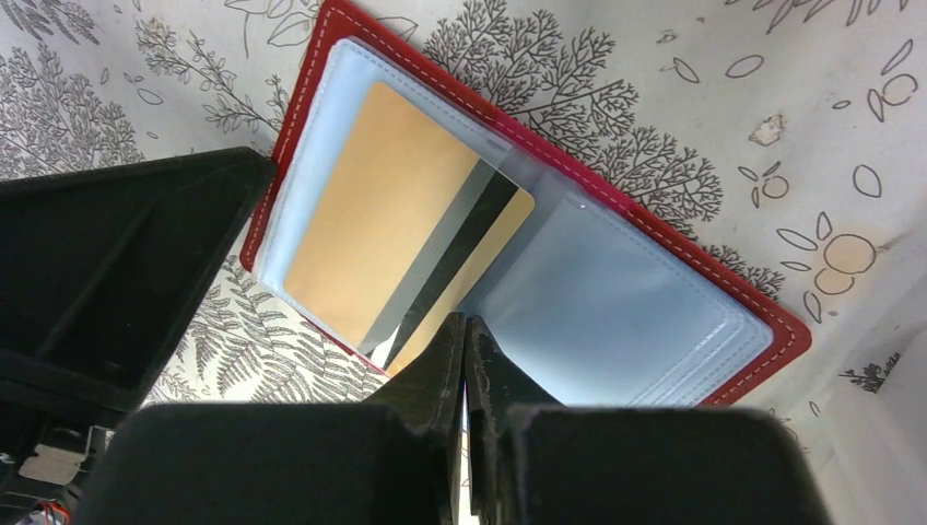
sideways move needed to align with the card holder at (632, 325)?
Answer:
4.8 centimetres right
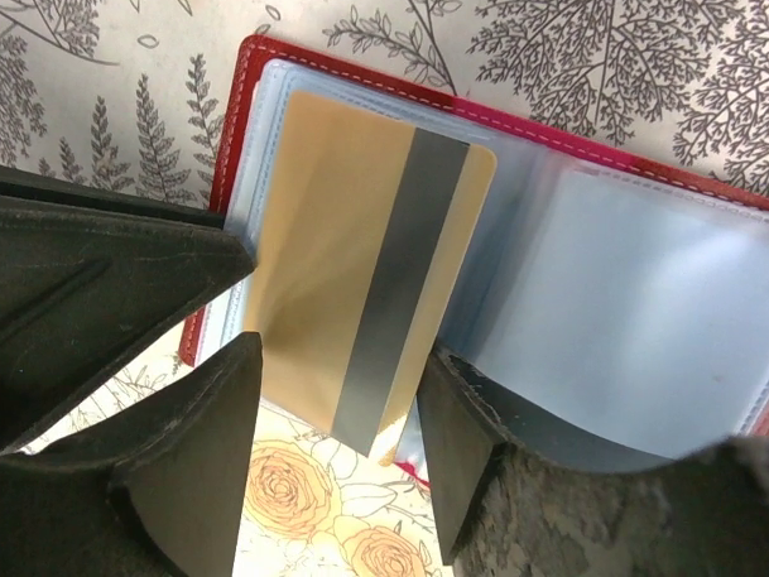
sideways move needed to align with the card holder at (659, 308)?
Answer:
7.1 centimetres right
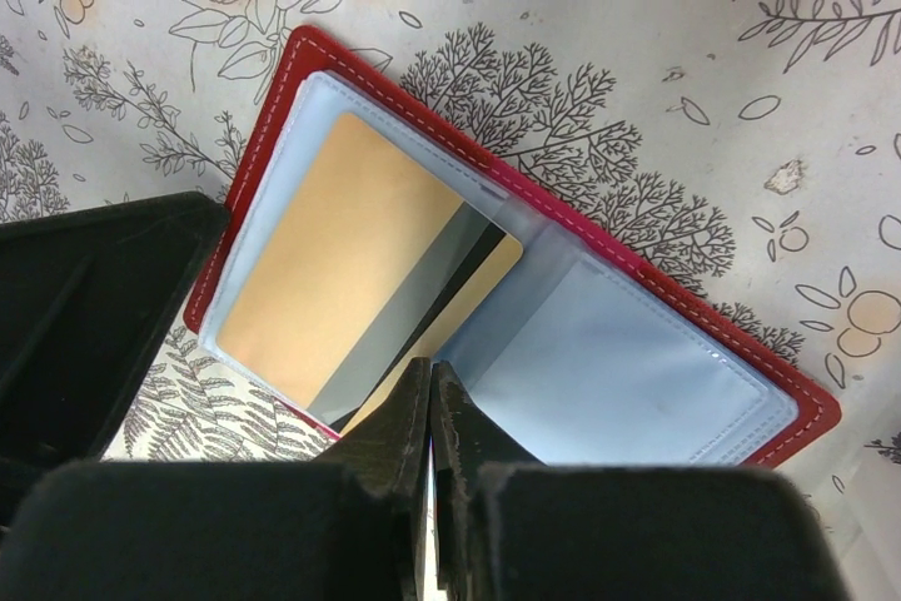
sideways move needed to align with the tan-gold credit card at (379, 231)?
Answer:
1.3 centimetres left
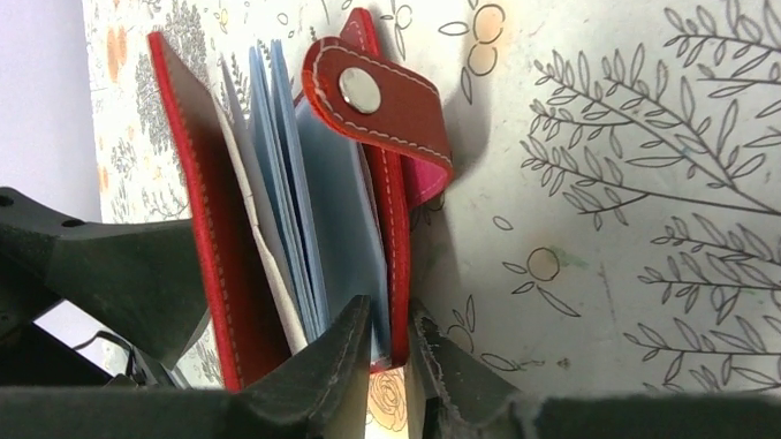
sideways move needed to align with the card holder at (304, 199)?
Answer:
2.1 centimetres left
